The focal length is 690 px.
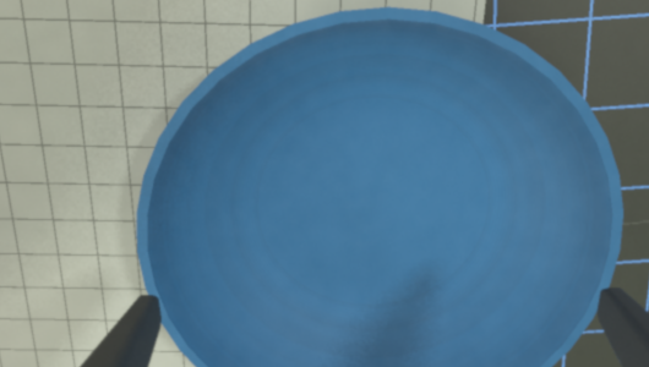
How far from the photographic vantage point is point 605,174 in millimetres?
187

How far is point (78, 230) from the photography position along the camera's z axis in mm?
229

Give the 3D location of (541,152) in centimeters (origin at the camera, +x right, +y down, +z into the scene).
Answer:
(6.4, -0.9, 20.2)

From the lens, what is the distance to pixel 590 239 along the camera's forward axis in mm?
202

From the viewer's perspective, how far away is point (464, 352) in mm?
229

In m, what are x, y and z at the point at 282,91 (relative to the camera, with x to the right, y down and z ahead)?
(-0.012, -0.027, 0.198)

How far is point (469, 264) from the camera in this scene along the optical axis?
22.9 cm

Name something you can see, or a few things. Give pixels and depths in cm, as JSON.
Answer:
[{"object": "bowl", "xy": [380, 222], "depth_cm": 22.3}]

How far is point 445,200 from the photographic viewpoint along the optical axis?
220mm

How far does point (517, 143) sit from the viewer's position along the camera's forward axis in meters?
0.205

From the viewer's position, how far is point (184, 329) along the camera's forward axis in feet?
0.687
